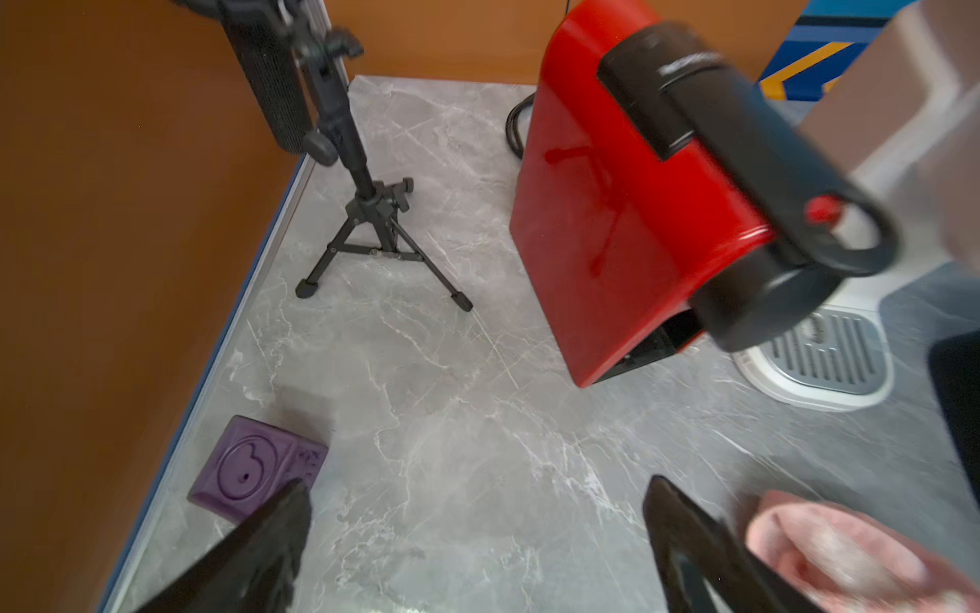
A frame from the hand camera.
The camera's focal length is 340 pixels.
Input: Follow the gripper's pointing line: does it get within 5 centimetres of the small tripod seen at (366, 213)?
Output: No.
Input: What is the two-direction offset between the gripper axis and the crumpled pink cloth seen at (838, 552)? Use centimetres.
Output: right: 25.8 and down: 17.4
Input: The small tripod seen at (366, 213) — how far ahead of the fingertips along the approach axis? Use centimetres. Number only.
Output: 22.6
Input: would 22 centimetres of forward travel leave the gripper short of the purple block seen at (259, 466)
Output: No.
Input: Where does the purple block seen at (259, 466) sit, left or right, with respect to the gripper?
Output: left
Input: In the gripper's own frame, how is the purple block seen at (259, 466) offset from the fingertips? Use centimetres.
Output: left: 14.6, down: 10.6 and forward: 9.5
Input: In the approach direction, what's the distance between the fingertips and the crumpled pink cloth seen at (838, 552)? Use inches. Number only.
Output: 3.2
